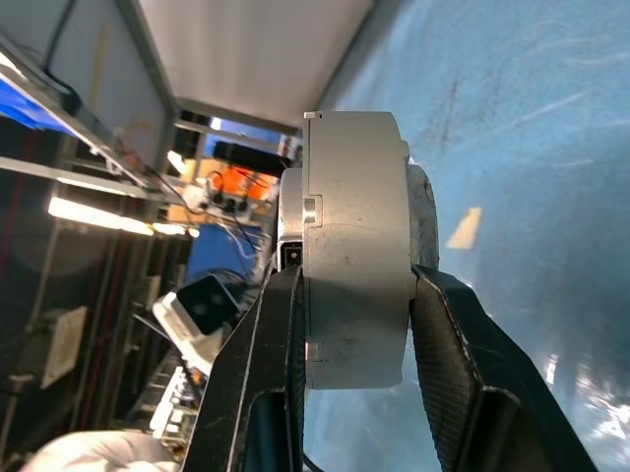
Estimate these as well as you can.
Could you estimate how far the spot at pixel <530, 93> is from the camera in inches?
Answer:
7.7 inches
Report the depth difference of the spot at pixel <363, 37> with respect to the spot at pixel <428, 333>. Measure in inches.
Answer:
22.5 inches
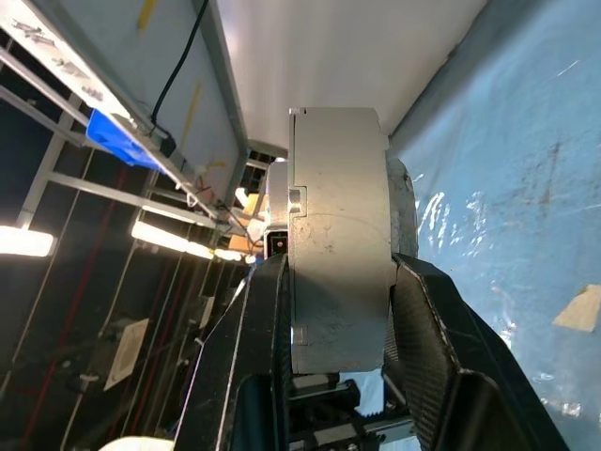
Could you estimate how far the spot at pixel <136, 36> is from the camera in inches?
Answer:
17.2 inches
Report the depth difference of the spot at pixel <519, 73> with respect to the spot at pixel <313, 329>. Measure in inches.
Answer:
10.3 inches
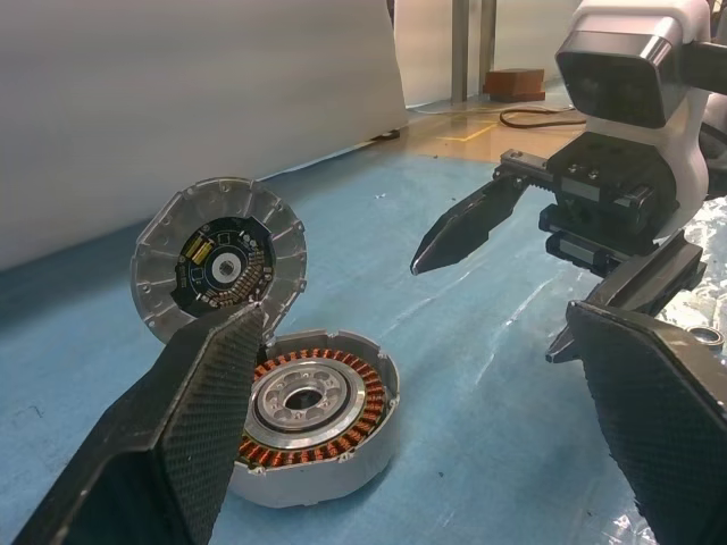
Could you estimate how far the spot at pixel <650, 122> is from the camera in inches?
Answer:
6.6 inches
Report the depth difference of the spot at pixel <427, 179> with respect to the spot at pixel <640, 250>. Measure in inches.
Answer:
16.0 inches
